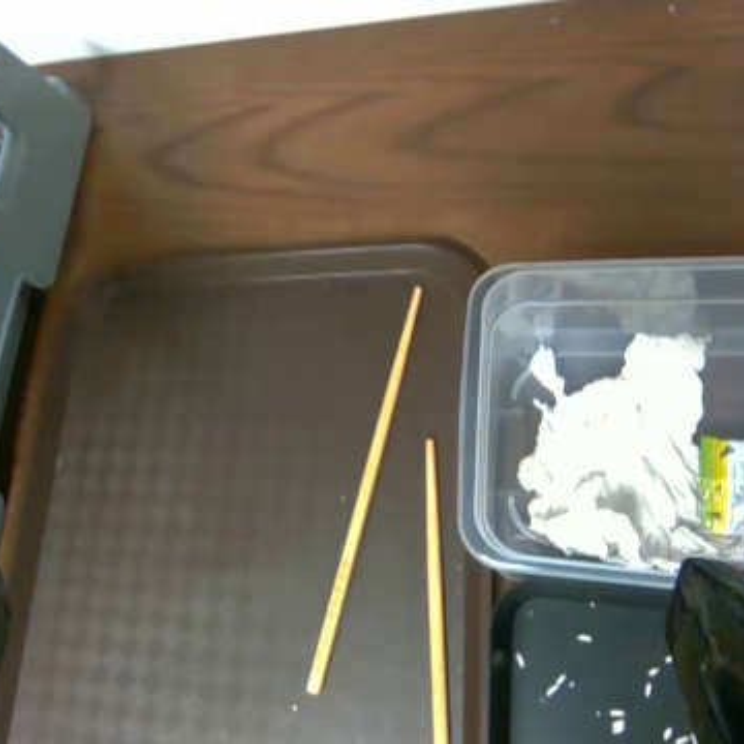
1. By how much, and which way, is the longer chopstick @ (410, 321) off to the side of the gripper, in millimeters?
Right 47 mm
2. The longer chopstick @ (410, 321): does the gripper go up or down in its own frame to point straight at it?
Down
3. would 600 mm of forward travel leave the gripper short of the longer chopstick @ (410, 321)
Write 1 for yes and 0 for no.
0
